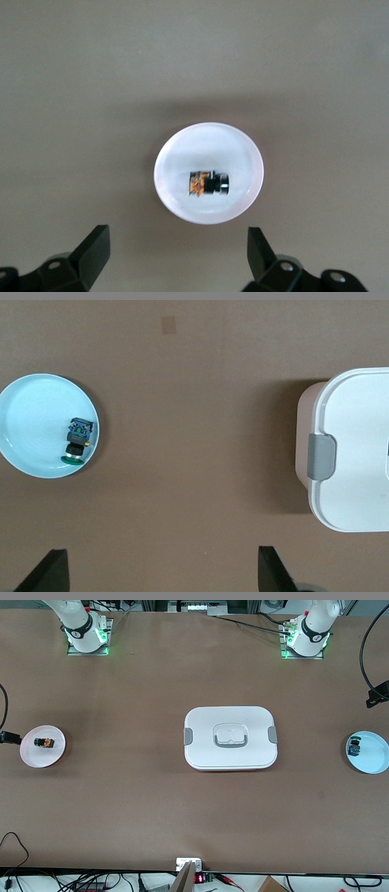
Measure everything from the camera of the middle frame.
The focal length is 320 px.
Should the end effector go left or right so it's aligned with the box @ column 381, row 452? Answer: right
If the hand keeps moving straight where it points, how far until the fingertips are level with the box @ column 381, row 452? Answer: 287 millimeters
